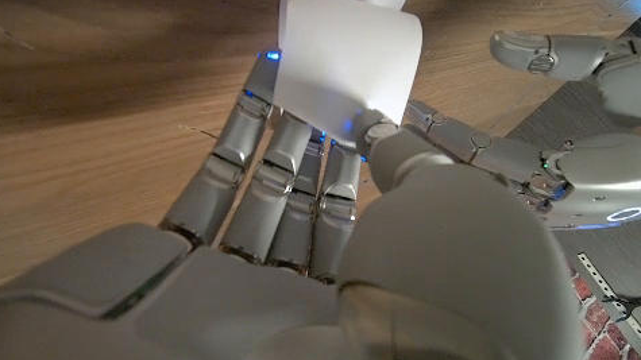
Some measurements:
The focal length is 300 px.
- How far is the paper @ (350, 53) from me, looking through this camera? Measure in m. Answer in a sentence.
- From where the picture was taken, the paper @ (350, 53) is about 0.121 m away.
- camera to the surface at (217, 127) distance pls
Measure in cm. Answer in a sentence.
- Seen from the camera, the surface at (217, 127) lies at a depth of 23.8 cm.
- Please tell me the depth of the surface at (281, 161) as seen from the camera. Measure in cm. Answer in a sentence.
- Looking through the camera, the surface at (281, 161) is about 12.3 cm away.
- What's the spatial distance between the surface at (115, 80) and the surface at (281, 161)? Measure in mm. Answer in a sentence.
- Going straight from the surface at (115, 80) to the surface at (281, 161) covers 114 mm.
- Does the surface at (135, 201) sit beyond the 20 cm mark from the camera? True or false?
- true
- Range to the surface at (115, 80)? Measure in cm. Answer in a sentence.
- The range from the camera to the surface at (115, 80) is 16.7 cm.
